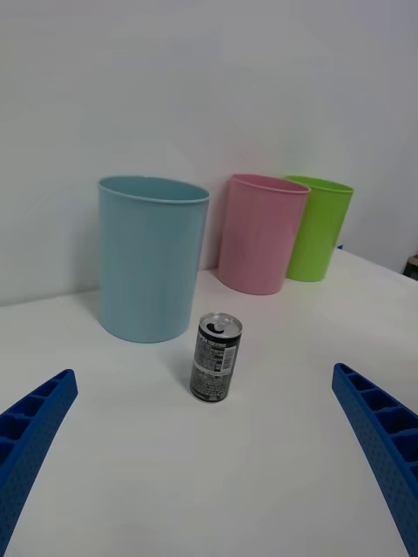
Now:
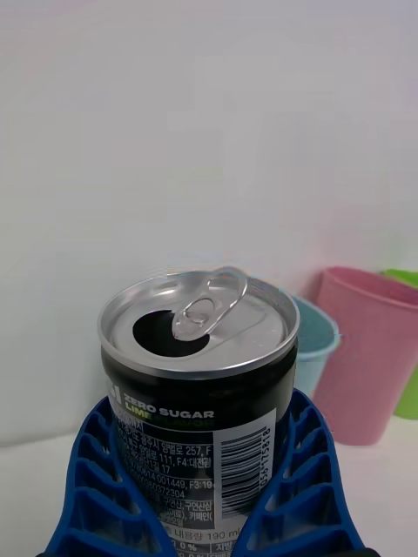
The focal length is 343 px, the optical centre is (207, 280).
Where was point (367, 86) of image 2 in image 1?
[248, 30]
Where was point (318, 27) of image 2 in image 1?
out of view
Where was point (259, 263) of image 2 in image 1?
[181, 172]
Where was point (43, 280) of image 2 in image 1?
[30, 187]
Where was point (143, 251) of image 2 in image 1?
[94, 165]
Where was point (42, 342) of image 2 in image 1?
[35, 230]
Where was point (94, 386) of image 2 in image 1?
[74, 262]
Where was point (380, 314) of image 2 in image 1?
[262, 198]
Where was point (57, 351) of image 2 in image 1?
[46, 236]
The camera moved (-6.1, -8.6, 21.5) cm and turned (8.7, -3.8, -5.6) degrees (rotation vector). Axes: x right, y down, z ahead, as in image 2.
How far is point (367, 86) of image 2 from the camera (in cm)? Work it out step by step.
In image 1: (248, 30)
Lens distortion: small
Corrected for the turn = (248, 30) rotated by (-8.7, 3.8, 5.6) degrees = (287, 106)
Parallax in x = 287 - 367 = -80 px
Pixels from centre = 287 - 207 = 80 px
Depth = (focal length * move right - pixels from centre * move ahead) / parallax = (343 * (-6.1) - 80 * 21.5) / (-80) = (-2092.3 - 1720) / (-80) = -3812.3 / (-80) = 47.7 cm
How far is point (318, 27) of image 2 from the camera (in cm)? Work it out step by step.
In image 1: out of view, so can't triangulate
Depth: about 40.1 cm
